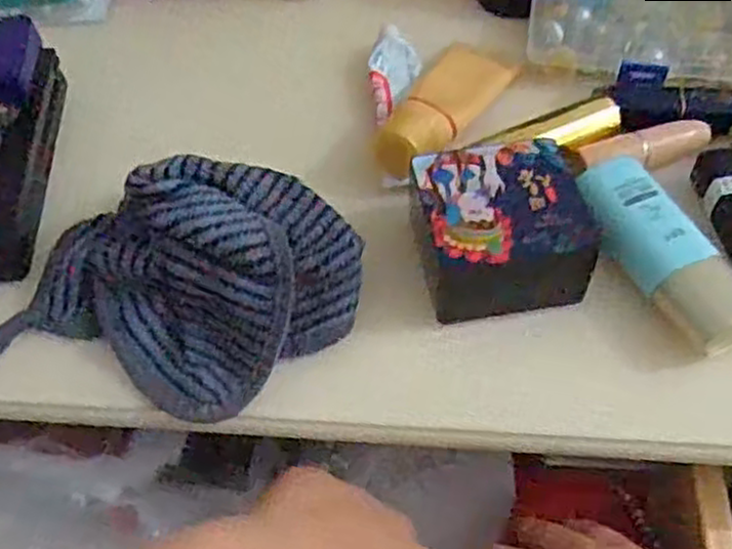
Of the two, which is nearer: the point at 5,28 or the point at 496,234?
the point at 496,234

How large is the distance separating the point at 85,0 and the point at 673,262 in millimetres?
379

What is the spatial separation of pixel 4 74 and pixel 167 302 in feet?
0.54

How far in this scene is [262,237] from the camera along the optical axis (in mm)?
321

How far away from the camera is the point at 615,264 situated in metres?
0.34

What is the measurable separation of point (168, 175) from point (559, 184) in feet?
0.55

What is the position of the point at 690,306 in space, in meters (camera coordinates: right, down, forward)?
(0.138, 0.014, 0.333)

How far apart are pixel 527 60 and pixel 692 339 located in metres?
0.19

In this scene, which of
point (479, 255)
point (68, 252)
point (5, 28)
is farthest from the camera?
point (5, 28)

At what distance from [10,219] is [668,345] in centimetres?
31.2

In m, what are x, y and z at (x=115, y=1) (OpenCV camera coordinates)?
(-0.160, -0.175, 0.499)

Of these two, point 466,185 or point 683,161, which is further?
point 683,161

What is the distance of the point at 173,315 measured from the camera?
1.086 ft

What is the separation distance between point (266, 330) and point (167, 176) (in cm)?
7.7

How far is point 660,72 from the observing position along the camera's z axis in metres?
0.42

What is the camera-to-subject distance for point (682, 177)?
15.23 inches

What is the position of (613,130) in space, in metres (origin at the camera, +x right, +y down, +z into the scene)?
(0.125, -0.073, 0.394)

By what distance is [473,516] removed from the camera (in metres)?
0.43

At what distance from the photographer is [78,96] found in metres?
0.45

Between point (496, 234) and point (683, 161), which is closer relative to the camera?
point (496, 234)

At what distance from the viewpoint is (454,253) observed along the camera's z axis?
320 mm

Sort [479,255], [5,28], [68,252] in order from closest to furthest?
[479,255] → [68,252] → [5,28]

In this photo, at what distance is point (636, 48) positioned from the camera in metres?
0.43
